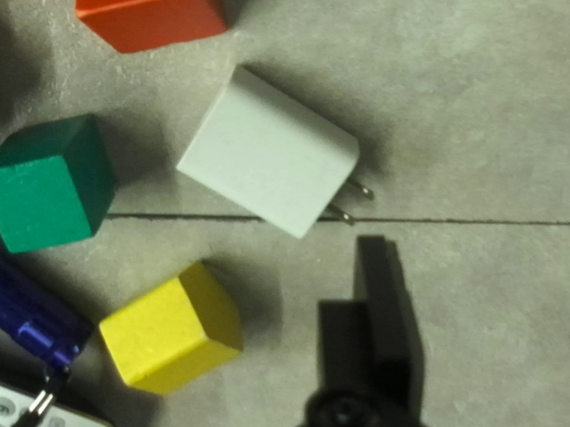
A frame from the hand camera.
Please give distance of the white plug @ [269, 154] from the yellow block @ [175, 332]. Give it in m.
It's about 0.076 meters.
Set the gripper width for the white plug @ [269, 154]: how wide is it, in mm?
It measures about 52 millimeters.
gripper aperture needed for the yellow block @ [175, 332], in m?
Around 0.052 meters, I'd say.
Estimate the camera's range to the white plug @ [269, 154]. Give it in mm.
276 millimeters or so.
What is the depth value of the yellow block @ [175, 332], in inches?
About 11.7 inches from the camera.
